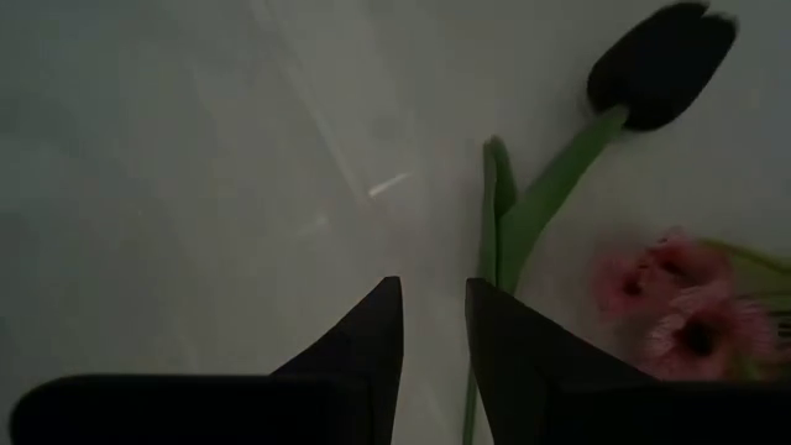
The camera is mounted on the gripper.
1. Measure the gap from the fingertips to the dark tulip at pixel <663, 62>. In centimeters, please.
about 11.3 cm
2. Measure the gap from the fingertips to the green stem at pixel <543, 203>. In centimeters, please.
about 7.3 cm
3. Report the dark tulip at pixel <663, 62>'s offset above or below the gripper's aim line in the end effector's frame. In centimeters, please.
6.0 cm up
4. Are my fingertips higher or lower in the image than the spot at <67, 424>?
higher
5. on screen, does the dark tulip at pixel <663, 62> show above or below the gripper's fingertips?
above
